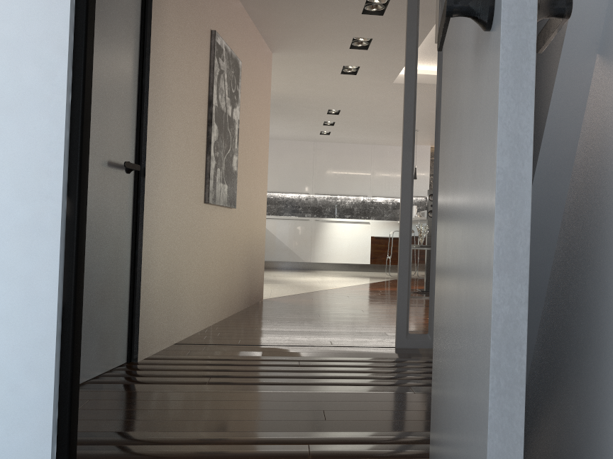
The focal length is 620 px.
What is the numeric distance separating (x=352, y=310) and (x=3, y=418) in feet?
14.0

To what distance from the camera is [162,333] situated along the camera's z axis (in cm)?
354

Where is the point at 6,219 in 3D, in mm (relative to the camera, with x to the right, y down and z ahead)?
(-703, -24, 1530)

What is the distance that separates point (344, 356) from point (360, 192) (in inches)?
352

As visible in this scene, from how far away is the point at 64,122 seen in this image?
1.54 meters

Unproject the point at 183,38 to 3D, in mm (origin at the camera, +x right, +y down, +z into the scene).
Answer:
(-711, -1114, 3703)

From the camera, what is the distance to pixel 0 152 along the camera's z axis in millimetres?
1530

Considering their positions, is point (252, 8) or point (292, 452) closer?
point (292, 452)

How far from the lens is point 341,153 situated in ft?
40.2

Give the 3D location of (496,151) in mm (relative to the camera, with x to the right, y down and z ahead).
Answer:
(214, -88, 687)

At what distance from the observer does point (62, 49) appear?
1.54 meters

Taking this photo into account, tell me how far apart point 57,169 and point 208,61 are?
2859mm

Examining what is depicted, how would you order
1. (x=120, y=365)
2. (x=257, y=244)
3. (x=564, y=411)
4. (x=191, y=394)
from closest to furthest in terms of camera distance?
1. (x=564, y=411)
2. (x=191, y=394)
3. (x=120, y=365)
4. (x=257, y=244)

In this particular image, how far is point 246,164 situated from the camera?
5.42m

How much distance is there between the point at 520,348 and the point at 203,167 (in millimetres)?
3658

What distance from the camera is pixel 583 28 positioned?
871mm

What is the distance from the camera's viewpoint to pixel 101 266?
113 inches

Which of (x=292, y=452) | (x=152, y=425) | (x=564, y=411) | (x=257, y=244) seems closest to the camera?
(x=564, y=411)

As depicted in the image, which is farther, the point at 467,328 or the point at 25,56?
the point at 25,56

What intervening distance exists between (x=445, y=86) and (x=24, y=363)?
1201 millimetres

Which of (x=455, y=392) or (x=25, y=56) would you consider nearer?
(x=455, y=392)

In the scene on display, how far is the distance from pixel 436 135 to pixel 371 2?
1705 mm

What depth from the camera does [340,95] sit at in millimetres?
8130
